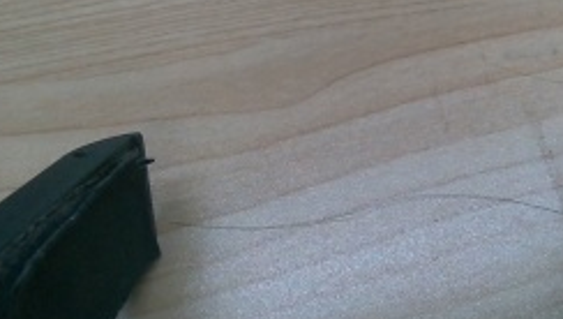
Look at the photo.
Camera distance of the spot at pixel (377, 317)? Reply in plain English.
In camera coordinates, the spot at pixel (377, 317) has a depth of 9.1 centimeters.
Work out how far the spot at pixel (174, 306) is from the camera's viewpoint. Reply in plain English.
The distance from the camera to the spot at pixel (174, 306) is 9.8 centimeters.
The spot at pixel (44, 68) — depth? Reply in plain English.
From the lens, the spot at pixel (44, 68) is about 12.2 centimeters away.
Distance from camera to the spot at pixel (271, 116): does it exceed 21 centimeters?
No.
